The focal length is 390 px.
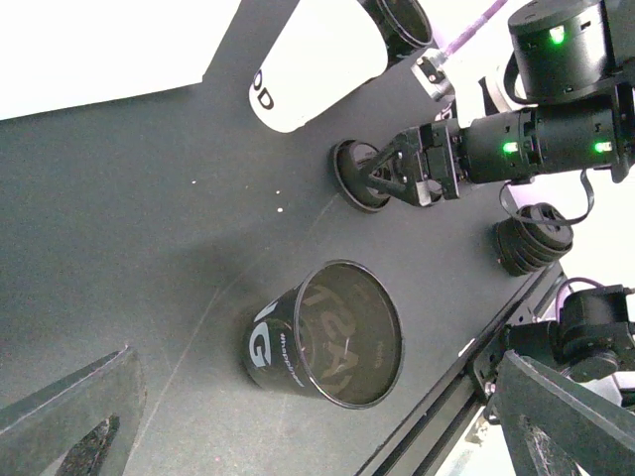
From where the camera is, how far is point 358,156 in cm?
41.1

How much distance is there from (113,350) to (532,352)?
438 millimetres

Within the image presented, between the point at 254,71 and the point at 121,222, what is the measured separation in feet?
0.69

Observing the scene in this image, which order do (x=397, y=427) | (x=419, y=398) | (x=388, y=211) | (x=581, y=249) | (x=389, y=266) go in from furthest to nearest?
(x=581, y=249) > (x=388, y=211) > (x=389, y=266) > (x=419, y=398) > (x=397, y=427)

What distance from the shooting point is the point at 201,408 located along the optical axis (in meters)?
0.26

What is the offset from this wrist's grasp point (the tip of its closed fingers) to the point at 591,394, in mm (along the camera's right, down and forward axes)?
(50, -5, -25)

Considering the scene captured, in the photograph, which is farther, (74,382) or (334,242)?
(334,242)

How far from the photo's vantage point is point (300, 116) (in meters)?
0.36

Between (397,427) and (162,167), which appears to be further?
(397,427)

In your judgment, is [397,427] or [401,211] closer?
[397,427]

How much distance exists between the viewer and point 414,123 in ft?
1.83

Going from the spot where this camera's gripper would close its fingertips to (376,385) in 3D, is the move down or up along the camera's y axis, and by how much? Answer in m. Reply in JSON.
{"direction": "down", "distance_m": 0.059}

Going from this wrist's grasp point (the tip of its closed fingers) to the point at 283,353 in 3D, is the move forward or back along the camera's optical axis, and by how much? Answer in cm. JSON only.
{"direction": "forward", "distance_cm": 13.0}

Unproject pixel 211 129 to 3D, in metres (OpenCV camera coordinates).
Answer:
(-0.092, -0.096, 0.333)

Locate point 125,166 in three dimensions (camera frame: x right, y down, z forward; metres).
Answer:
(-0.138, -0.053, 0.276)

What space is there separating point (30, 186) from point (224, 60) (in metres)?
0.21

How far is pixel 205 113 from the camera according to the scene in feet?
1.10

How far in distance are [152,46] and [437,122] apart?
218 millimetres

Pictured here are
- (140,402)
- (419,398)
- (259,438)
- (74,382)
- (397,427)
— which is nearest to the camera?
(74,382)

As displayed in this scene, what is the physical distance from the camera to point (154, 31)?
23.2 cm

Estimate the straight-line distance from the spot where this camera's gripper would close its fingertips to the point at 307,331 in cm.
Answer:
21.3

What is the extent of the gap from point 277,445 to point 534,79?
0.31m

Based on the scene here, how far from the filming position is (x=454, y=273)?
494mm

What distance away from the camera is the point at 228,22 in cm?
27.6

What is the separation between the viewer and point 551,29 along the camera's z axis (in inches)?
9.40

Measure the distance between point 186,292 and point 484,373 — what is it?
35.4 centimetres

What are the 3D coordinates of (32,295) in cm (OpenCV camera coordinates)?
(-16.3, 3.1, 21.8)
